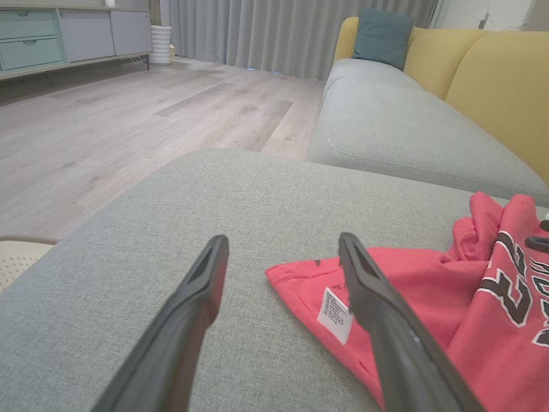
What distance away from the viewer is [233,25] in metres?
3.386

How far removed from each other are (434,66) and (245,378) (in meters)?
2.033

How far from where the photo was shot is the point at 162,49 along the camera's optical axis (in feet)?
9.662

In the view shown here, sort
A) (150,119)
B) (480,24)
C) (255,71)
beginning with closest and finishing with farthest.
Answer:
(150,119) → (480,24) → (255,71)

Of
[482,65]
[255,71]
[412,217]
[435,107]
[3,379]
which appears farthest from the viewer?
[255,71]

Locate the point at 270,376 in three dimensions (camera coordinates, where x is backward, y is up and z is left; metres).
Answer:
(-0.175, -0.111, 0.003)

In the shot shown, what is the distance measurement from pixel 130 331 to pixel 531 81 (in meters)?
1.167

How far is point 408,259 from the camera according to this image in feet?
0.777

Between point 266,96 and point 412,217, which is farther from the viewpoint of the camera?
point 266,96

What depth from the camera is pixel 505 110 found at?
0.902 metres

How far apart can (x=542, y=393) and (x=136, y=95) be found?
7.596ft

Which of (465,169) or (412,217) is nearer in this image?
(412,217)

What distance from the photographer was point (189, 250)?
26.0cm

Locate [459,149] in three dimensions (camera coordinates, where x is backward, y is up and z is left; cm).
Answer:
(-64.4, 13.3, -43.6)

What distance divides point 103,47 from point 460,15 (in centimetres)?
282.6

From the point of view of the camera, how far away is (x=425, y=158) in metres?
0.610

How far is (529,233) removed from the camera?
277 mm

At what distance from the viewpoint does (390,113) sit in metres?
0.814

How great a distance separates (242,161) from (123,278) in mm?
262

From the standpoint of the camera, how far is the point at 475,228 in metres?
0.266

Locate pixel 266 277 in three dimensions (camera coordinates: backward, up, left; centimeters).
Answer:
(-23.8, -6.1, 0.7)

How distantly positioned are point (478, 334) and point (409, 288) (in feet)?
0.180
